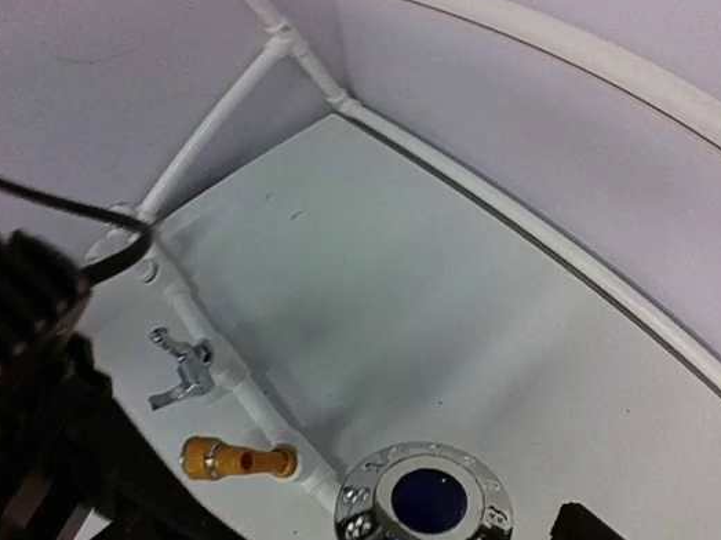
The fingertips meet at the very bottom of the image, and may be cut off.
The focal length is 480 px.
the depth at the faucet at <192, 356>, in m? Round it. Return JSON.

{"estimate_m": 0.45}

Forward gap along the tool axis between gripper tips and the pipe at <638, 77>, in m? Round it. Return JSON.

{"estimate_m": 0.17}

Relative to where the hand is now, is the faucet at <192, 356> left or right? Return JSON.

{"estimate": "left"}

